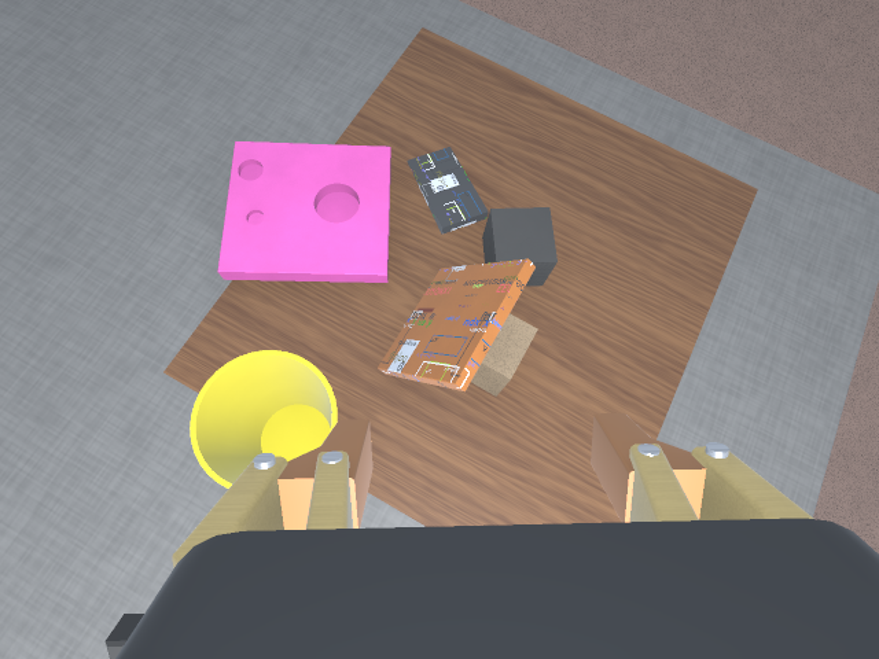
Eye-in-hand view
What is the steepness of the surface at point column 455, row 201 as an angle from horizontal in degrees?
8°.
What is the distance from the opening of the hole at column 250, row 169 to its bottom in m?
0.006 metres.
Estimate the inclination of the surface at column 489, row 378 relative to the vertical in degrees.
0°.
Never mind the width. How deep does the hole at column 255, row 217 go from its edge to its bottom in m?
0.005 metres.
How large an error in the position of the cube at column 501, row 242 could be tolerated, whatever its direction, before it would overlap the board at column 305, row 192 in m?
0.079 metres.
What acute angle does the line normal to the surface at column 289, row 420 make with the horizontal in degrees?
90°.
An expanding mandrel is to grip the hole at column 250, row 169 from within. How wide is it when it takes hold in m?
0.020 metres.
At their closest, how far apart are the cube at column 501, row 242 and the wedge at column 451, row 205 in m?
0.015 metres.
